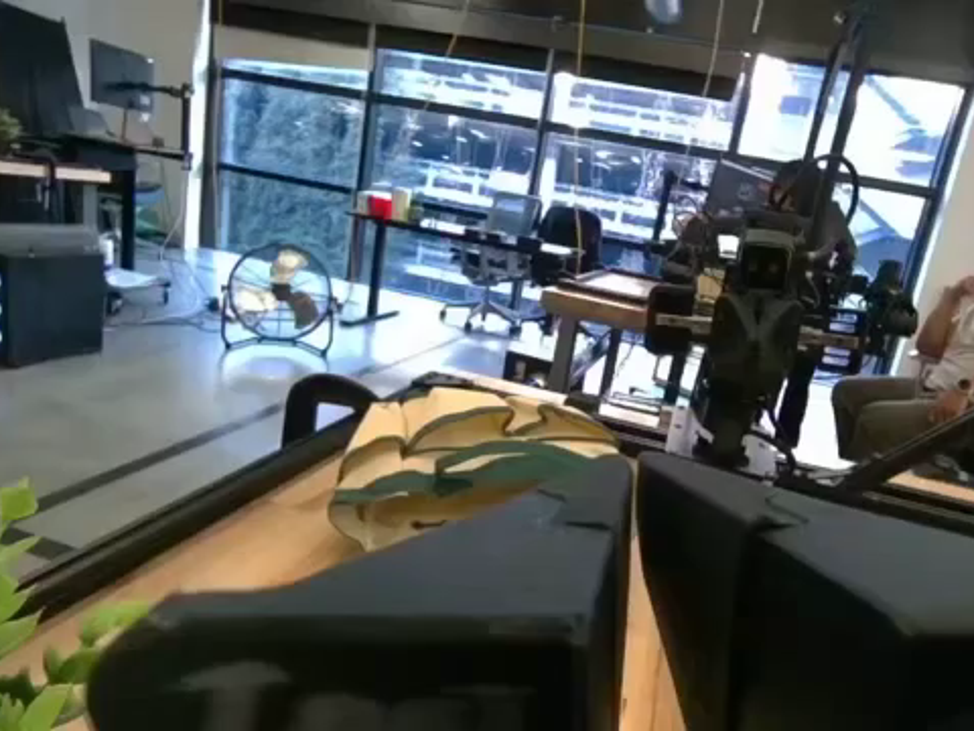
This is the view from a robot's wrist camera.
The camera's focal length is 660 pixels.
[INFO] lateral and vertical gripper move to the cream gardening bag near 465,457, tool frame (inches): left: 3.3 and down: 5.8
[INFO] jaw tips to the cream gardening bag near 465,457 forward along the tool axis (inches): 11.6
